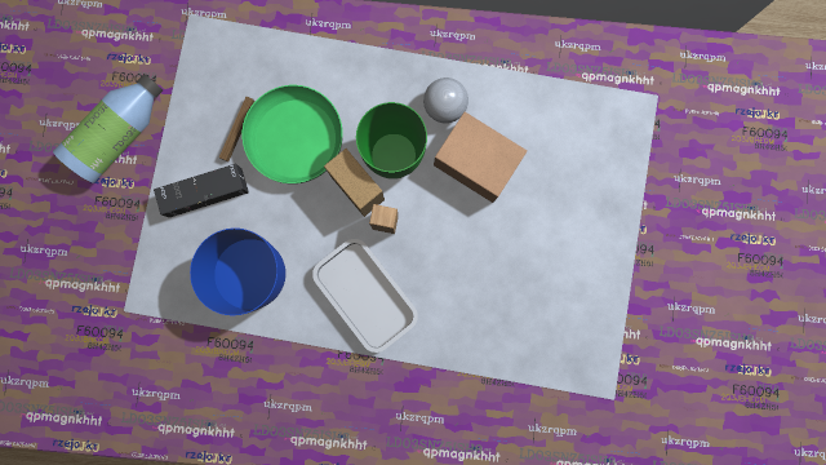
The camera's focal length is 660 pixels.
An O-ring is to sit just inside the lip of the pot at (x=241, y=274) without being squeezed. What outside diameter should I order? about 9.9 centimetres
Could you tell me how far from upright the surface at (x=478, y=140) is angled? about 90°
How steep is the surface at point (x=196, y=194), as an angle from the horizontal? about 1°
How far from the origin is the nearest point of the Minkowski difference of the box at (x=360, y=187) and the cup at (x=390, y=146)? about 0.6 centimetres
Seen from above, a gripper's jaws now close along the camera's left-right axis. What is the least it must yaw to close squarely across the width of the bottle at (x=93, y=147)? about 40°
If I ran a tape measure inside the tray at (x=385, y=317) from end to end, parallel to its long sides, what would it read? about 12.5 centimetres
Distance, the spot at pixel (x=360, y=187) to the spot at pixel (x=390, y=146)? about 10.2 centimetres
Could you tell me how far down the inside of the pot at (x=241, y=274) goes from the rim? about 7.5 centimetres
